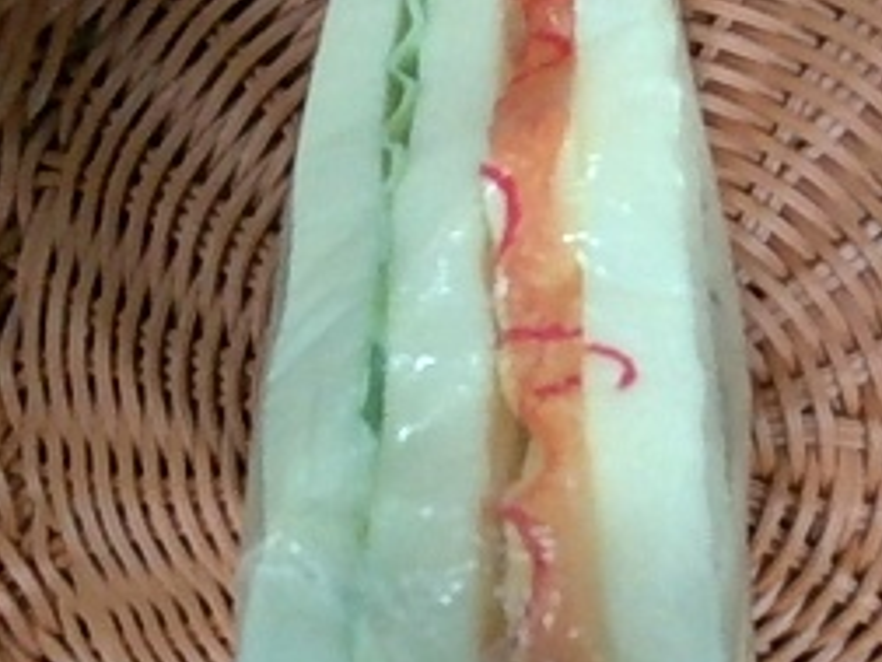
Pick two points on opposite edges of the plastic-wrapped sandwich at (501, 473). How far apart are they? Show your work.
Physical size: about 5.3 cm
Opposite edges: (256, 464), (743, 483)
Size in pixels = sqrt((743 - 256)^2 + (483 - 464)^2) = 487 px
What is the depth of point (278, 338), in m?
0.160
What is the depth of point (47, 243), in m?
0.236
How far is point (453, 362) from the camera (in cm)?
14.8
